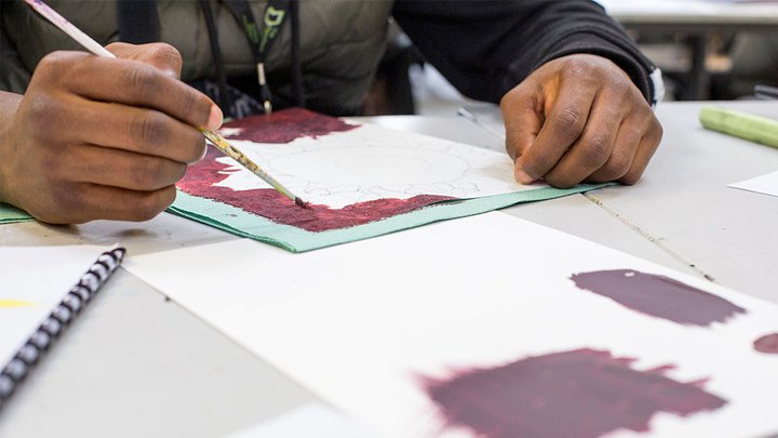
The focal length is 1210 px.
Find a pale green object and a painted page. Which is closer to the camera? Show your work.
Pale green object: at (349, 235), depth ≈ 64.5 cm
Painted page: at (345, 180), depth ≈ 74.9 cm
Comparison: 64.5 < 74.9
Closer: pale green object
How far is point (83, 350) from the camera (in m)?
0.529
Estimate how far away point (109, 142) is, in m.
0.607
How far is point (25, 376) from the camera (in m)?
0.508
